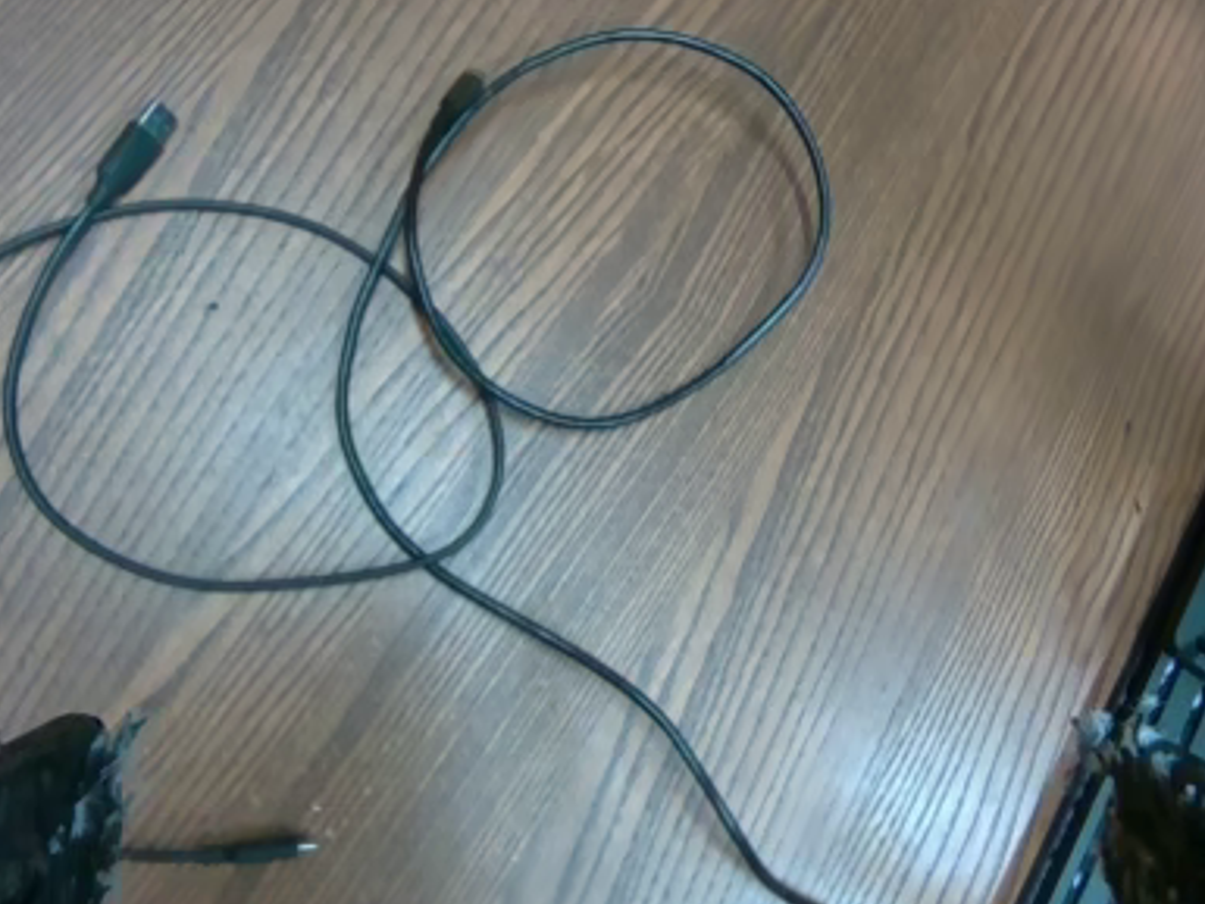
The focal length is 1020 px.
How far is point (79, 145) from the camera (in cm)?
40.3
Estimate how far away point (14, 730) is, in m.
0.37
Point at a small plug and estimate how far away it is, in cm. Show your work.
Pixel: (133, 154)
Opposite edges: (92, 207), (167, 107)
Apparent size = √((167 - 92)² + (207 - 107)²) = 125 px
Physical size ≈ 5.0 cm
Depth = focal length × physical size / apparent size = 1020 × 5.0 / 125 = 40.8 cm
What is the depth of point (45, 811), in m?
0.08
